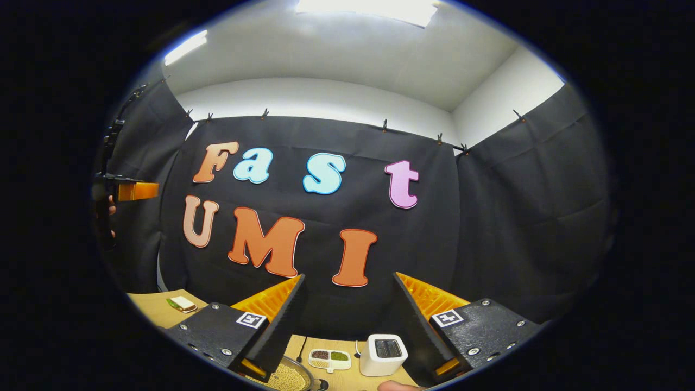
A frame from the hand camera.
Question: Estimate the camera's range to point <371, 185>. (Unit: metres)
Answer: About 0.708 metres.

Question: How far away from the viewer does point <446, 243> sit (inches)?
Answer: About 27.6 inches.

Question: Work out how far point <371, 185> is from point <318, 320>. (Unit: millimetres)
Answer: About 686 millimetres.

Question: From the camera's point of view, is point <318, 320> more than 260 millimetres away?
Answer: Yes.

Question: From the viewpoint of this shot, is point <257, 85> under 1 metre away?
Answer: No.

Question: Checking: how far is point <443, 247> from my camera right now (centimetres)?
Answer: About 69.5 centimetres.

